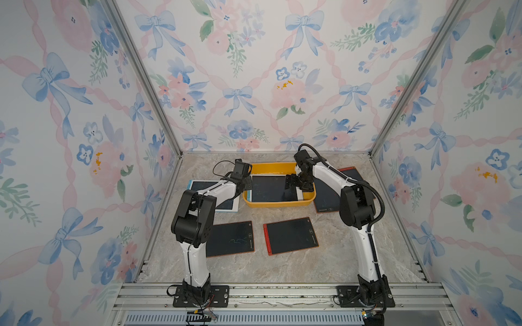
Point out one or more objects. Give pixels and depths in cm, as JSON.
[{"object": "aluminium mounting rail", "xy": [244, 297], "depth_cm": 76.8}]
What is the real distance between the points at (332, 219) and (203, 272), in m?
0.612
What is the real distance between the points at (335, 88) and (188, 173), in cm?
87.4
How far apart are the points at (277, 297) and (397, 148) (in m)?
0.917
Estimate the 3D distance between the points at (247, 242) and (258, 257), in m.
0.078
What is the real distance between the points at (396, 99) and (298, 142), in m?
0.524
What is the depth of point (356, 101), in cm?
101.0
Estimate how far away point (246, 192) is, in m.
1.020
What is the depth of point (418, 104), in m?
0.911
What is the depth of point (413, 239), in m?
0.932
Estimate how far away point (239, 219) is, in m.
0.959
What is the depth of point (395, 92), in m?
0.971
